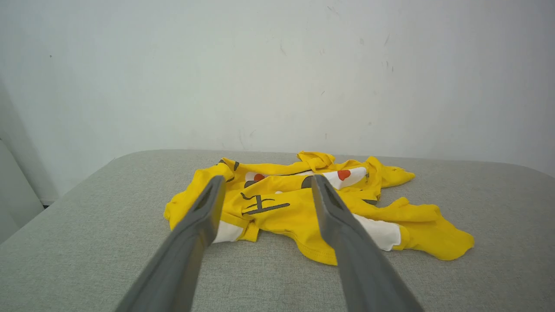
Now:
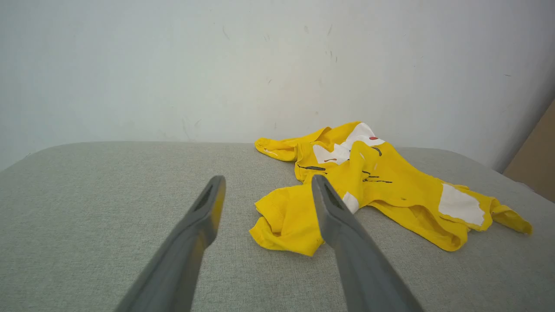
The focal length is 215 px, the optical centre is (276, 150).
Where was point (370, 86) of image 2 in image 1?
[428, 95]
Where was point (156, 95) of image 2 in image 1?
[217, 108]
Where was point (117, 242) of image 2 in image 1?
hidden
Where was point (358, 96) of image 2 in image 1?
[414, 106]
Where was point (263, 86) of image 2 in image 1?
[315, 98]
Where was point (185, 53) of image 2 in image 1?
[245, 69]
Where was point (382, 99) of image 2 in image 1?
[441, 109]
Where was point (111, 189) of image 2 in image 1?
hidden
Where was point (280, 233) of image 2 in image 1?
hidden
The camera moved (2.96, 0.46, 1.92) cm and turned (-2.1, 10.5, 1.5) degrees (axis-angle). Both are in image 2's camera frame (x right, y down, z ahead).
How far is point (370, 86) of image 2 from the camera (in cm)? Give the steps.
Match in image 1: (428, 95)
Lens distortion: small
With the camera's turn undone = (428, 95) rotated by (2.1, -10.5, -1.5) degrees = (375, 89)
Parallax in x = 375 - 370 = 5 px, too small to triangulate
Estimated depth: about 62.7 cm
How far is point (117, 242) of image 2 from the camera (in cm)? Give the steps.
Match in image 1: hidden, so can't triangulate
Estimated depth: about 22.3 cm
